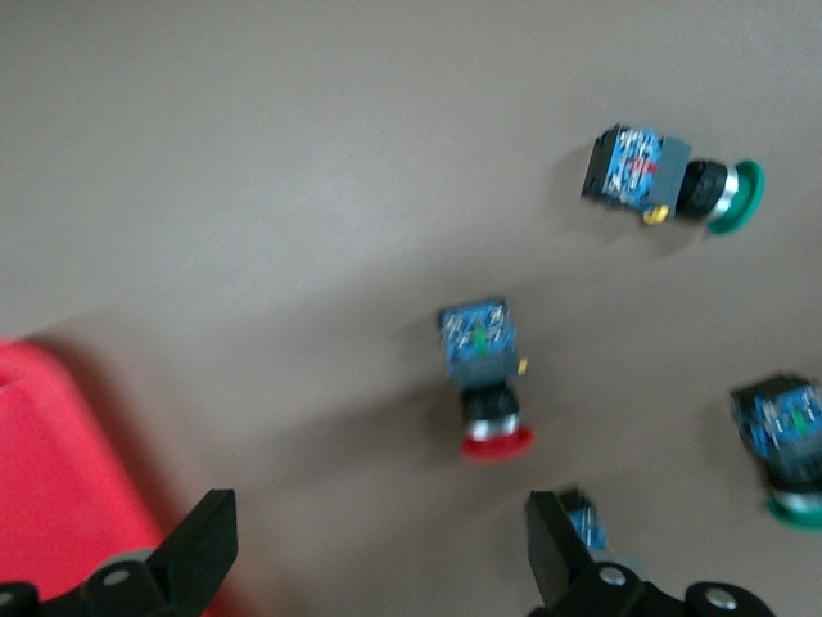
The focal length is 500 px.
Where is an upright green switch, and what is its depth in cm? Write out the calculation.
Location: (786, 451)
Endpoints: (776, 374), (776, 517)
Span in pixels = 517 - 374 = 143 px
Physical span: about 8.0 cm
Depth = focal length * physical span / span in pixels = 500 * 8.0 / 143 = 28.0 cm
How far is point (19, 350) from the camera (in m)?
0.224
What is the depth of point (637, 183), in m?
0.240
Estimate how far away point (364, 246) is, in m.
0.261
